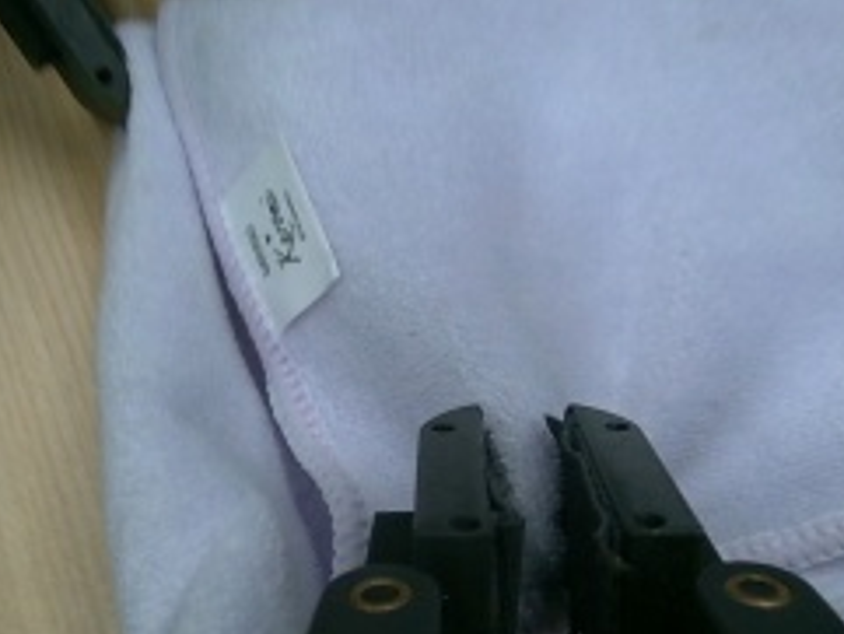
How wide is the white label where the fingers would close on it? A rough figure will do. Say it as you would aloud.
Twenty-one millimetres

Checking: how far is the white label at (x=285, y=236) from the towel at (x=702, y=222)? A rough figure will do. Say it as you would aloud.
One hundred millimetres

